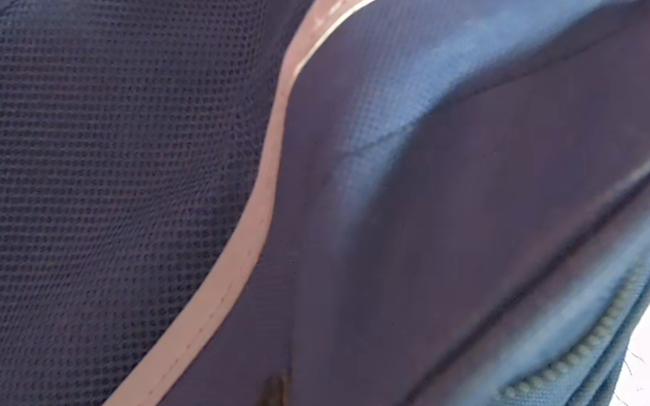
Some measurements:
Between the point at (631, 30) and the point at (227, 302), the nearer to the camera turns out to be the point at (631, 30).
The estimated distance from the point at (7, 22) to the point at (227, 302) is 8.8 cm.
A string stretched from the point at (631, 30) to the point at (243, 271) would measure 8.9 cm.
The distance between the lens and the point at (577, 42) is 7.5 cm.
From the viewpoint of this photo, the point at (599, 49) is 7.4 cm away.
